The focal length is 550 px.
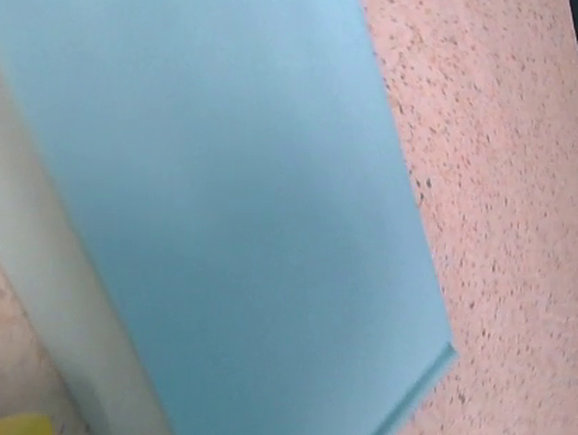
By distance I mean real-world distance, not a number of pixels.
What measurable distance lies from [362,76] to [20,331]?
0.11m

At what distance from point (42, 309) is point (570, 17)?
1.385 feet

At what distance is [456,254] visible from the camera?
26.9cm

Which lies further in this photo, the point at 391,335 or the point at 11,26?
the point at 391,335

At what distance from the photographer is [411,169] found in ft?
0.80

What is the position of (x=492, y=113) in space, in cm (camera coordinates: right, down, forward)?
(11.5, -5.8, 30.5)

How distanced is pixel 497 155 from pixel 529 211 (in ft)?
0.18

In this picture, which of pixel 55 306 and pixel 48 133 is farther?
pixel 55 306

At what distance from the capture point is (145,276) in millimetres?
104

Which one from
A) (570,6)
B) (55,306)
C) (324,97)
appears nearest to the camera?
(55,306)

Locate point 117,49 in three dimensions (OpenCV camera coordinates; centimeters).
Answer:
(-3.1, -3.1, 10.3)

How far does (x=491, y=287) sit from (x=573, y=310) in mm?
135

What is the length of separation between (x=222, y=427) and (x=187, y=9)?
0.09 meters

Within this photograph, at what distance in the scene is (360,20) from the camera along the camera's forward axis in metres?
0.15

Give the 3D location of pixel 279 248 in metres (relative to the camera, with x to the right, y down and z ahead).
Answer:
(-0.002, 0.007, 0.129)

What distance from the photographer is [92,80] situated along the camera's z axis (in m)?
0.10

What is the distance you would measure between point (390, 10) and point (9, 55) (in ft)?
0.60

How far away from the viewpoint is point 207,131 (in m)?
0.12

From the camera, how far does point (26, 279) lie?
0.400ft

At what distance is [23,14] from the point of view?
9.2cm

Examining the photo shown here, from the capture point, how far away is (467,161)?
281 millimetres

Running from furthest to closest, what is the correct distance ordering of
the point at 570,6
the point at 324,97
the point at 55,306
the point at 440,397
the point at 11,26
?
the point at 570,6, the point at 440,397, the point at 324,97, the point at 55,306, the point at 11,26

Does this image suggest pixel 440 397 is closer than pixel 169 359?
No
